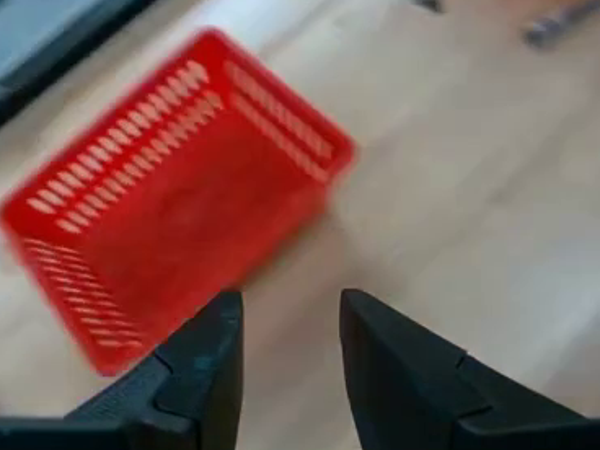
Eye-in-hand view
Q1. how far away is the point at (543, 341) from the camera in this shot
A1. I'd estimate 25.9 cm.

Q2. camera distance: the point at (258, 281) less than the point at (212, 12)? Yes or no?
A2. yes

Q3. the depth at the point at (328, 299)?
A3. It's roughly 27.7 cm from the lens.

